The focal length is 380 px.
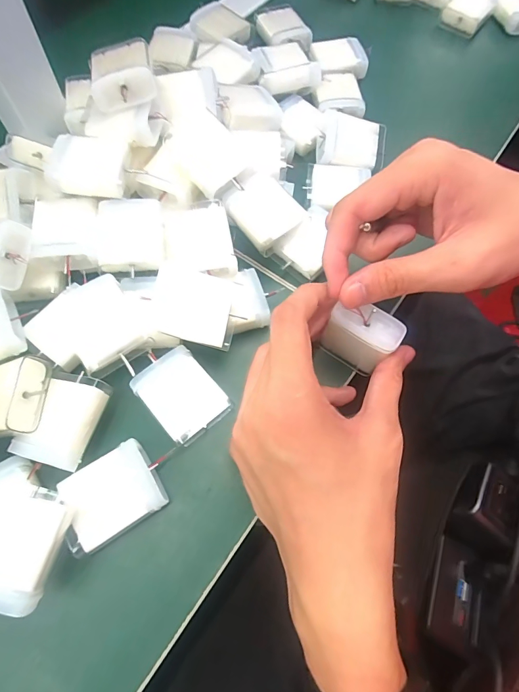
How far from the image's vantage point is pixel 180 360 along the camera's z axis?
23.9cm

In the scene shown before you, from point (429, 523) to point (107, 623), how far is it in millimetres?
291

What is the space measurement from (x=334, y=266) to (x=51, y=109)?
264 millimetres

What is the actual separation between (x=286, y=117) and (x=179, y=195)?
125 mm

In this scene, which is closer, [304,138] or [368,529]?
[368,529]

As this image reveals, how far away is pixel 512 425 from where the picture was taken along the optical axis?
372mm

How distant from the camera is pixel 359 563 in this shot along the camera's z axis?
172 mm

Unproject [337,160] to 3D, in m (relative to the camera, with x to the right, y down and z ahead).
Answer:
(0.062, -0.148, 0.308)

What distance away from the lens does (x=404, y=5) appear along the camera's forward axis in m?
0.431

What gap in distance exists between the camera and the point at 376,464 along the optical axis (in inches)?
7.36

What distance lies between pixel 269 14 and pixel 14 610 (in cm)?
51.3

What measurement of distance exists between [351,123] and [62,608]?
37.8cm

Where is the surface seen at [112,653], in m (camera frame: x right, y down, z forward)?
(-0.074, 0.155, 0.194)

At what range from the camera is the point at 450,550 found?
30.6cm

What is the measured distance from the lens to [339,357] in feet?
0.849

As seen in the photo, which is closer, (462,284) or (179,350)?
(462,284)

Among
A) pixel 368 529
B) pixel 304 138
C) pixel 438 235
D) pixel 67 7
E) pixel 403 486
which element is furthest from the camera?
pixel 67 7

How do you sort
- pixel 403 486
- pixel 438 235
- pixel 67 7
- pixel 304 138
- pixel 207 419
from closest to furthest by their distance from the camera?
pixel 438 235
pixel 207 419
pixel 304 138
pixel 403 486
pixel 67 7

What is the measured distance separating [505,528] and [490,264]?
209mm

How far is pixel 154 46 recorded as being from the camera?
0.374 metres

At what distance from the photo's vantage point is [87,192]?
25.7 centimetres

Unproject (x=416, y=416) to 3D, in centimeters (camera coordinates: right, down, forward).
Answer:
(16.7, 7.5, 40.8)

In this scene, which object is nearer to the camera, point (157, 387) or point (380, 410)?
point (380, 410)
